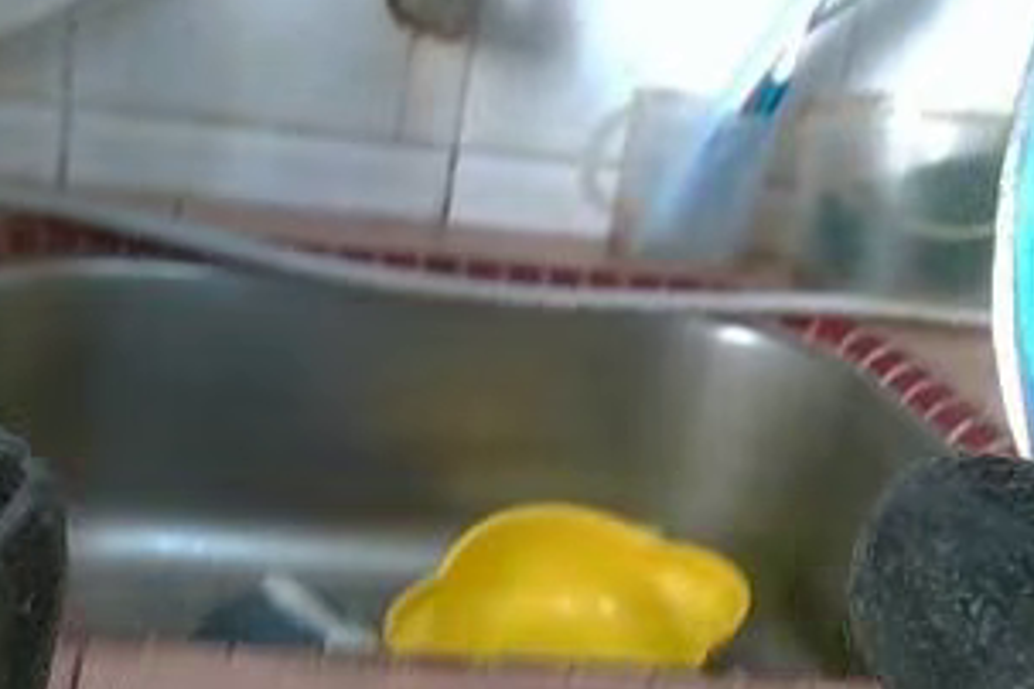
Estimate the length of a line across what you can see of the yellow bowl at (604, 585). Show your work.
Real size ≈ 12.9 cm
Edge pixels: (430, 576), (747, 593)
Apparent size = √((747 - 430)² + (593 - 576)²) = 317 px
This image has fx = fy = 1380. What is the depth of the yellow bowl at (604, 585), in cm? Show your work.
Depth = focal length · real size / apparent size = 1380 · 12.9 / 317 = 56.2 cm
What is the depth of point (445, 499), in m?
0.66
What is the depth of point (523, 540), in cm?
57.7
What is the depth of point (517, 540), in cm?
57.7
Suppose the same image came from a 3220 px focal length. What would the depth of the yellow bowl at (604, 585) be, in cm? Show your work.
Depth = focal length · real size / apparent size = 3220 · 12.9 / 317 = 131.0 cm
